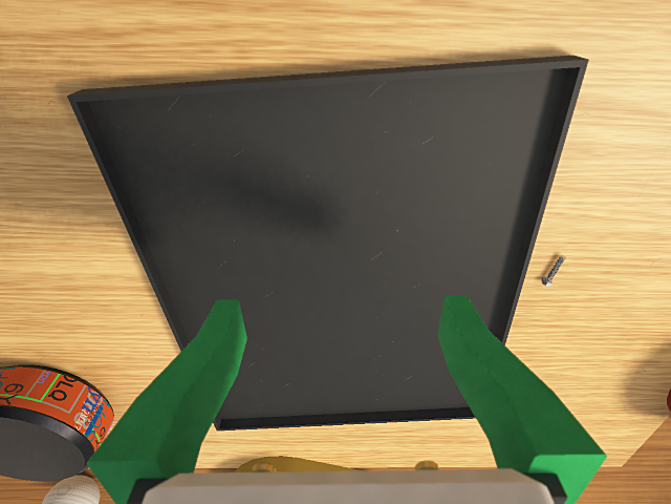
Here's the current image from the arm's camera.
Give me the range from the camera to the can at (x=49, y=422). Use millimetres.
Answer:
Roughly 218 mm.
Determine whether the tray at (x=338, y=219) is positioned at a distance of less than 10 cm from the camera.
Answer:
No.
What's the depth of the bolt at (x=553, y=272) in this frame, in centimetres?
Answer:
Roughly 19.7 cm.
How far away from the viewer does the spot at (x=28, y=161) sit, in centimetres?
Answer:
Roughly 16.2 cm.
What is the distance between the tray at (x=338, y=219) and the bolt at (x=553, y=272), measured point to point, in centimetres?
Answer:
Roughly 11.7 cm.
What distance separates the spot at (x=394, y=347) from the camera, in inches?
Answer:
Roughly 9.0 in.
